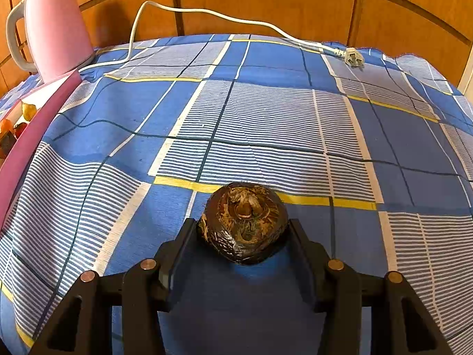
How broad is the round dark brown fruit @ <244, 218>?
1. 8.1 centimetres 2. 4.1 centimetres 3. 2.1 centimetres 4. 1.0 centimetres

2. 4.1 centimetres

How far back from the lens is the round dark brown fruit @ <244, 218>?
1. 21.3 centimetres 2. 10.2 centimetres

2. 10.2 centimetres

